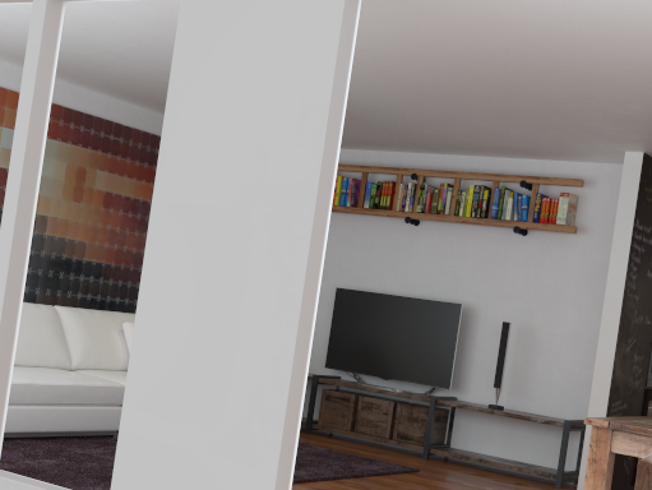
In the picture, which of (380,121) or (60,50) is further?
(380,121)

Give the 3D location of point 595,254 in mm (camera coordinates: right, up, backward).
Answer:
(2093, -74, -8721)

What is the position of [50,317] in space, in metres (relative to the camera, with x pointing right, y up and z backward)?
(-1.90, -0.50, -7.88)

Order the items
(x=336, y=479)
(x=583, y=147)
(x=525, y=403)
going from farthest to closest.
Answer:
1. (x=525, y=403)
2. (x=583, y=147)
3. (x=336, y=479)

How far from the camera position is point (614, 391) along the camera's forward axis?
8021mm

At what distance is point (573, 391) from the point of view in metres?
8.67

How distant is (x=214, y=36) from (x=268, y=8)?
0.27 meters

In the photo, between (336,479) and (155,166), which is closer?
(336,479)

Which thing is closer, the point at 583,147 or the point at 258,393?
the point at 258,393

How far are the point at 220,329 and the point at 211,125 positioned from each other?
798 millimetres

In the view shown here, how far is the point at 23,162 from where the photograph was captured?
16.5 ft

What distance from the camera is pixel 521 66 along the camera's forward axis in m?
6.09

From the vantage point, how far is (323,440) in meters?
9.21

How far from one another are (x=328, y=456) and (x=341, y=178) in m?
2.75

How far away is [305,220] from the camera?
4.15 m

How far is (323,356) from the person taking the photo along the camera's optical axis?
9.99m

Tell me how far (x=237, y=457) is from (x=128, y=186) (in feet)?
18.3

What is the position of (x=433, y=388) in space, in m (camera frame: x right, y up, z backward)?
(0.88, -1.18, -9.23)

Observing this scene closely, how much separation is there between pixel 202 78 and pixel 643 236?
15.4ft

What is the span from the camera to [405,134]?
349 inches

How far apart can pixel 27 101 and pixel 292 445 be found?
2.02 m

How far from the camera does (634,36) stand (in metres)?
5.17

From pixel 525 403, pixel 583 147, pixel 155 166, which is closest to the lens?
pixel 583 147
